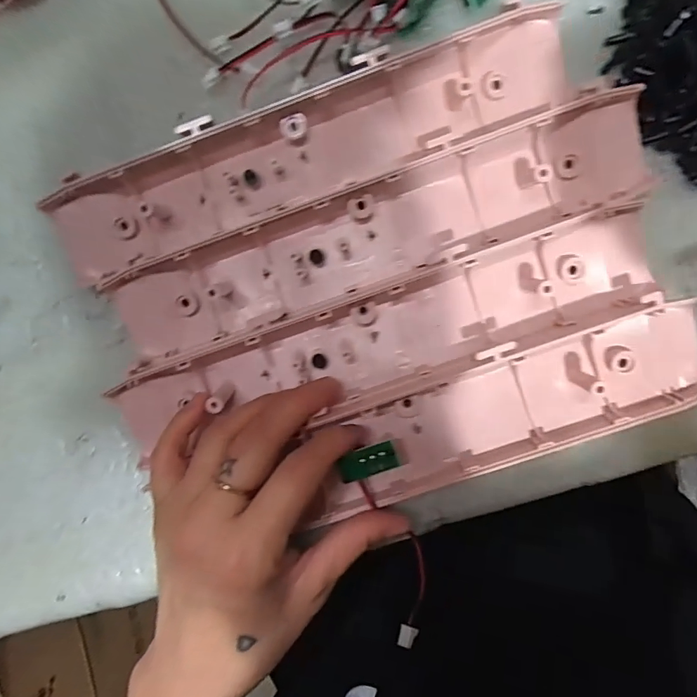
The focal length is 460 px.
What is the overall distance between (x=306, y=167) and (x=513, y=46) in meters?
0.12

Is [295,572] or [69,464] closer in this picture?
[295,572]

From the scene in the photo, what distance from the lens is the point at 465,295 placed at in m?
0.24

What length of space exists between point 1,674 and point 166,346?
69.5 centimetres

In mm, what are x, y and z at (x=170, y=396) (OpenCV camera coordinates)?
(-94, 25, 242)

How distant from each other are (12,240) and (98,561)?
0.667ft

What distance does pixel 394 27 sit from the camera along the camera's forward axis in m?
0.24

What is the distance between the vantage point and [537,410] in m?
0.23

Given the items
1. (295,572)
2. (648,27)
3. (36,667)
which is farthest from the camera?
(36,667)

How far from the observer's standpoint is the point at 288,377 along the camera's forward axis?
244mm

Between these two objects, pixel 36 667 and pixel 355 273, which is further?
pixel 36 667

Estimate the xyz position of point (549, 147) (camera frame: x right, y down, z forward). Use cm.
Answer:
(10.0, -10.0, 22.9)

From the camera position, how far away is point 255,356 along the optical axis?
24.2cm

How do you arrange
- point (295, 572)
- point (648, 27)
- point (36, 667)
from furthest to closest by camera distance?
point (36, 667) → point (648, 27) → point (295, 572)

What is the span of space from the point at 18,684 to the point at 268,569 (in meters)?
0.76

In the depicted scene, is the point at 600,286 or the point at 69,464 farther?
the point at 69,464

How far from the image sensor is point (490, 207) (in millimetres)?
239

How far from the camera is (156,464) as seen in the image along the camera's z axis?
21.2 centimetres

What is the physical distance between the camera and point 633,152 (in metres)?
0.23

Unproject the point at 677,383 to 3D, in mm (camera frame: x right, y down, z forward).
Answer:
(158, 17, 220)

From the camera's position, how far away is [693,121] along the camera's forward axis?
225 mm

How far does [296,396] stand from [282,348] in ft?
0.12

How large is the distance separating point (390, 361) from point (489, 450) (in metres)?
0.07
